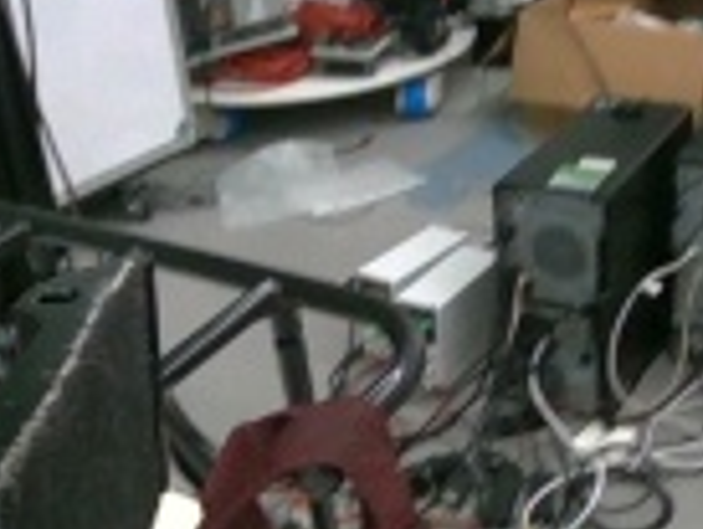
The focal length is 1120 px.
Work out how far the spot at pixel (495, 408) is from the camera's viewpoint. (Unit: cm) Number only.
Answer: 162.0
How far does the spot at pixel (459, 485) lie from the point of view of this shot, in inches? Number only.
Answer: 59.2
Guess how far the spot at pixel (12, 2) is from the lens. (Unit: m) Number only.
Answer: 1.357
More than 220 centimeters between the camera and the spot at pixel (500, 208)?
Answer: no
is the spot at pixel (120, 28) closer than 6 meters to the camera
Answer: yes
